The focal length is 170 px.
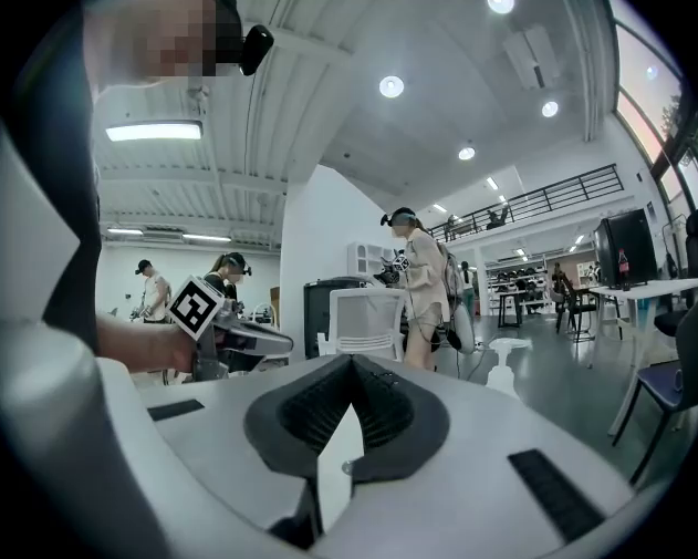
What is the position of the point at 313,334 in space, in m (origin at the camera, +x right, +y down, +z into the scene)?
(-0.372, 0.583, 1.703)

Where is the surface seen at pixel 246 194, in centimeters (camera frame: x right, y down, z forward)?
(-181.5, -148.1, 247.7)

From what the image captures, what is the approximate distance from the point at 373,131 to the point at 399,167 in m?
1.843

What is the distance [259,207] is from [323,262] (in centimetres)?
178.3

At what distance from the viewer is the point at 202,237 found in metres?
3.207

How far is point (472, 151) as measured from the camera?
3463mm

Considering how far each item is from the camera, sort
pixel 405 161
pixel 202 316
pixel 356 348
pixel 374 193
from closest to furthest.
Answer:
pixel 202 316
pixel 356 348
pixel 405 161
pixel 374 193

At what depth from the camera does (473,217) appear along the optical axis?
4.887 metres

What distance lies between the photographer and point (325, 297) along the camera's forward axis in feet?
5.293

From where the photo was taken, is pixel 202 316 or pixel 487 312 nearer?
pixel 202 316

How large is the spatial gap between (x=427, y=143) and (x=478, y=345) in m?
5.516

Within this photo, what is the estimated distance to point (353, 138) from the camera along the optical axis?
157.29 inches

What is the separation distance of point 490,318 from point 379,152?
6111mm

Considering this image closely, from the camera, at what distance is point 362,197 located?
145.23 inches

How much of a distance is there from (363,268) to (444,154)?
5.007 meters

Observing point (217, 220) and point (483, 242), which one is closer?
point (217, 220)

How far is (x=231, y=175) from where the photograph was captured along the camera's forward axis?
190.2 cm

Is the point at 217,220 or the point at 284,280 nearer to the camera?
the point at 284,280

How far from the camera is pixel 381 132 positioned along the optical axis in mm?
3738

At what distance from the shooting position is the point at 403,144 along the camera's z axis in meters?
4.115

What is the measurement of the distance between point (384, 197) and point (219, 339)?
293.63 inches

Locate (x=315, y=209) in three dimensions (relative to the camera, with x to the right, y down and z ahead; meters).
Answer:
(-0.607, -1.266, 2.874)

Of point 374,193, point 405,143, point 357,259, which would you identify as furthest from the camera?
point 374,193
